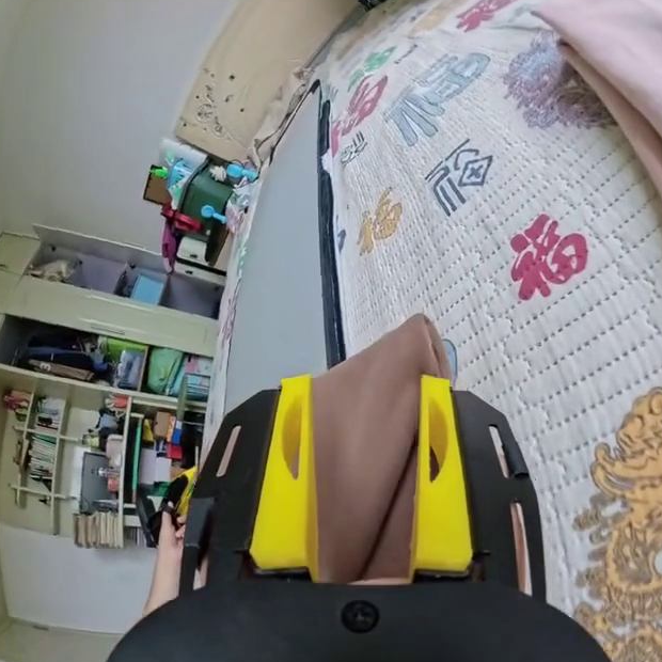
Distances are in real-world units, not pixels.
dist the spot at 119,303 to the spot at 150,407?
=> Best guess: 1065 millimetres.
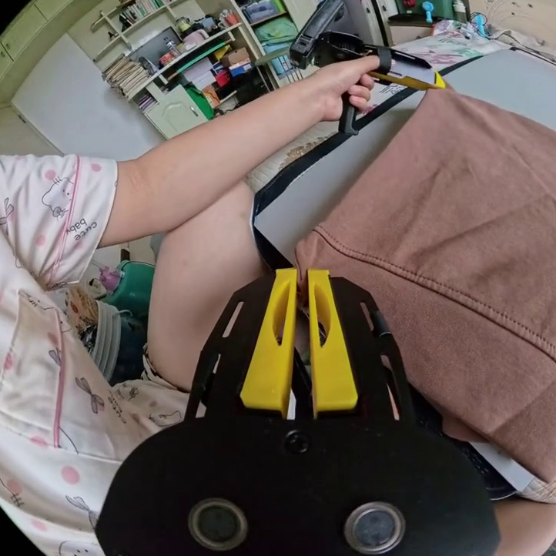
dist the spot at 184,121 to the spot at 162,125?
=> Best guess: 228 millimetres.
